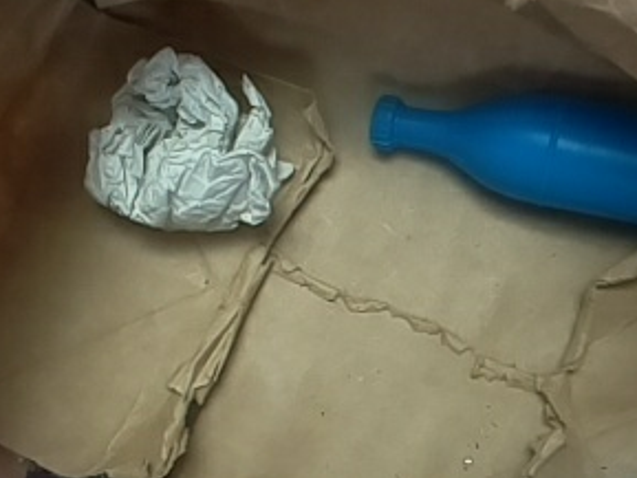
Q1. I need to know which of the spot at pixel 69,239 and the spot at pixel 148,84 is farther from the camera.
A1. the spot at pixel 69,239

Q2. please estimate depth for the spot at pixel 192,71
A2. roughly 21.4 cm

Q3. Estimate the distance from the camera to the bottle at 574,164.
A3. roughly 21.8 cm

